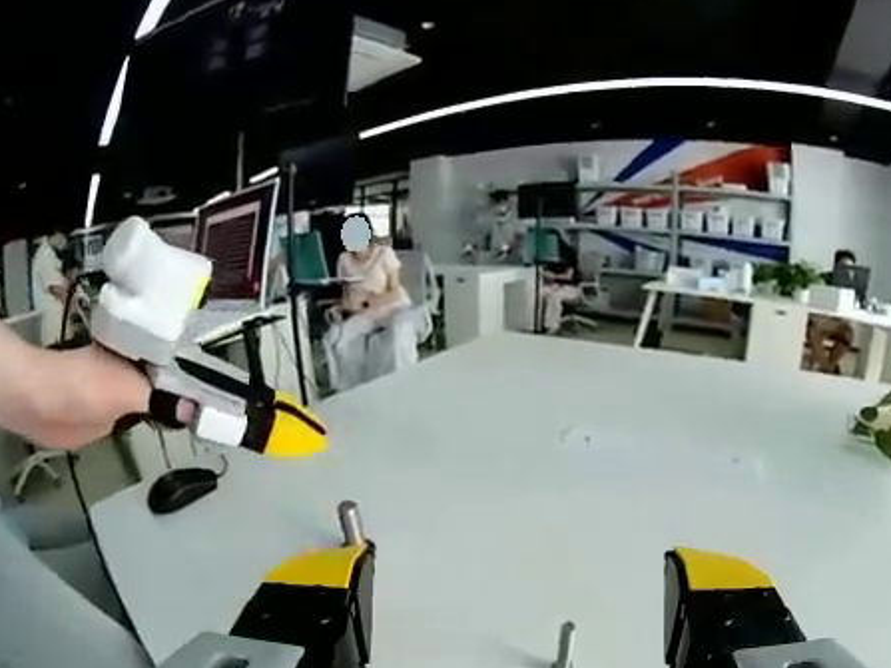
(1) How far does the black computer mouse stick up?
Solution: 29 millimetres
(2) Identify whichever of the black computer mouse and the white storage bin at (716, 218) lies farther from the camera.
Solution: the white storage bin
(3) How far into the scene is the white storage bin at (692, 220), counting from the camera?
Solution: 5339 millimetres
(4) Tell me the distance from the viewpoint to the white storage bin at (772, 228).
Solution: 4856 millimetres
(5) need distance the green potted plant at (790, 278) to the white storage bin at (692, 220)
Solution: 2549 millimetres
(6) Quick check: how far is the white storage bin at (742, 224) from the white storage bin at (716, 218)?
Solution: 392 millimetres
